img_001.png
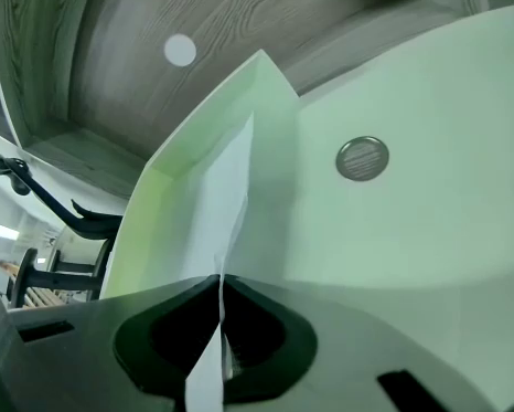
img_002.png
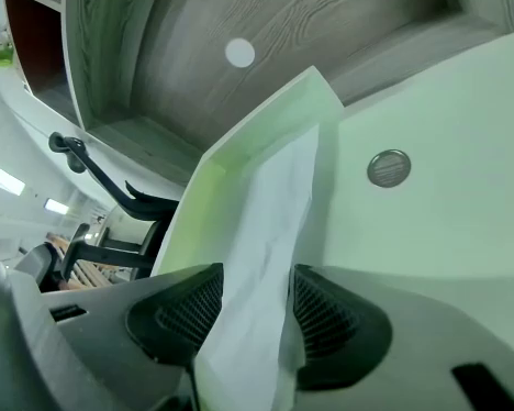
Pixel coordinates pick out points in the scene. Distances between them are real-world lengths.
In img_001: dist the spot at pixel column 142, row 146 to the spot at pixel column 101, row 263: 20.0 inches
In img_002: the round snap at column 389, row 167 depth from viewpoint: 3.5 inches
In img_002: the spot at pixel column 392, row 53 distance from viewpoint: 4.1 inches
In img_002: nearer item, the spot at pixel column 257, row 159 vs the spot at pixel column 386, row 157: The spot at pixel column 386, row 157
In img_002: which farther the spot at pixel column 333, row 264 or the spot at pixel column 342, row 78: The spot at pixel column 342, row 78
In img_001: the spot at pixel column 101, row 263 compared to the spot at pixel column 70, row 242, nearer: The spot at pixel column 101, row 263
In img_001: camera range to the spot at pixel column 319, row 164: 4.1 inches
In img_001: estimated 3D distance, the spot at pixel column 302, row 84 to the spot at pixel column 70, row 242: 55.5 inches
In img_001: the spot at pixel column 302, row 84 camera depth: 5.6 inches
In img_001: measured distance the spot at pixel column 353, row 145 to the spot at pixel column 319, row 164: 0.9 inches
